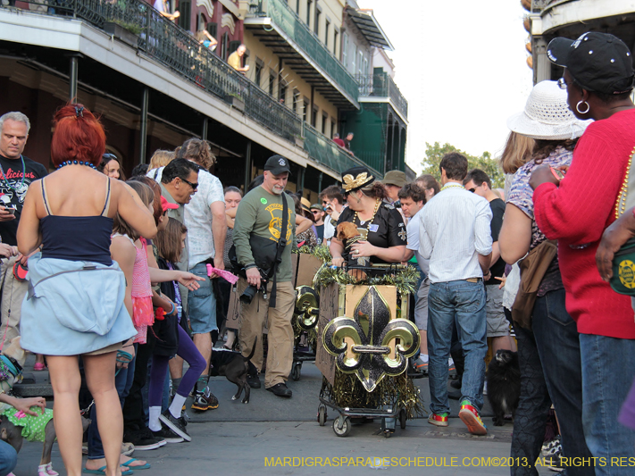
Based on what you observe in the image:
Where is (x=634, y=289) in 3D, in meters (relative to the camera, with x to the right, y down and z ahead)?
(0.94, 0.15, 2.19)

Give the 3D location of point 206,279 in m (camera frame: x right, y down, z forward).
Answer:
(-1.04, 0.39, 6.96)

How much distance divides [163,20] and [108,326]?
1259cm

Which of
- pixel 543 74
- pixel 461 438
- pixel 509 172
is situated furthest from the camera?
pixel 543 74

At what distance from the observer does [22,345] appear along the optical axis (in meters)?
3.86

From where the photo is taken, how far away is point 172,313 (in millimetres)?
5432

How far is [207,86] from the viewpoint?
59.8 ft

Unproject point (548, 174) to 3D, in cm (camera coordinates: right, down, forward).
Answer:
(95, -26, 302)

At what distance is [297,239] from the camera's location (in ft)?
31.3

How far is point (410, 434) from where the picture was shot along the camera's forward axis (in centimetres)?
598

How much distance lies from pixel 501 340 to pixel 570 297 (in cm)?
480

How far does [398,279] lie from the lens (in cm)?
613

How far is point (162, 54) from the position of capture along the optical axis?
15.5 metres

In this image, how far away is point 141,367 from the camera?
17.2 ft

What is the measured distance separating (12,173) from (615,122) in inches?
206

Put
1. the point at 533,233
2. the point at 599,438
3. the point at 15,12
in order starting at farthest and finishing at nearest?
the point at 15,12 > the point at 533,233 > the point at 599,438

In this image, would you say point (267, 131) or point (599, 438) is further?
point (267, 131)

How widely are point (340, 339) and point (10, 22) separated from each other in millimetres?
8553

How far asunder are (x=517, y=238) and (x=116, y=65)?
11.0 metres

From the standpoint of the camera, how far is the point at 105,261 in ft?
13.3

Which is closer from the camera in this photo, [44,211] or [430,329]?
[44,211]

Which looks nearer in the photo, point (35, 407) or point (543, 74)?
point (35, 407)

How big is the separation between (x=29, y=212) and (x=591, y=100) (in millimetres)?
2860
